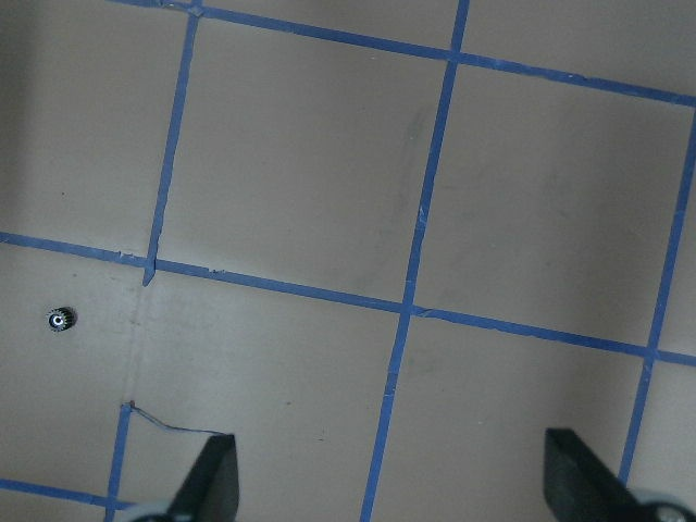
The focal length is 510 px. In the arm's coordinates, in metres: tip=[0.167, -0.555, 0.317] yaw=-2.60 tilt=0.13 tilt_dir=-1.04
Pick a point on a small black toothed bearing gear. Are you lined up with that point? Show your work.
Small black toothed bearing gear: at (61, 318)
Spot straight below the gripper: (364, 326)
Gap right in the image ≈ -0.287 m
Gap up in the image ≈ 0.016 m
Image right, in the arm's axes = (cos(yaw), sin(yaw)) = (cos(-2.60), sin(-2.60)) = (-0.857, -0.516)
Image up, in the arm's axes = (-sin(yaw), cos(yaw)) = (0.516, -0.857)
Move = gap right · image right + gap up · image up = -0.287 · (-0.857, -0.516) + 0.016 · (0.516, -0.857) = (0.254, 0.134) m
Target = tip + move = (0.167, -0.555) + (0.254, 0.134) = (0.421, -0.421) m
Length of the move = √(0.254² + 0.134²) = 0.287 m
Lined up (within 0.02 m)? 0.287 ≥ 0.02, so no
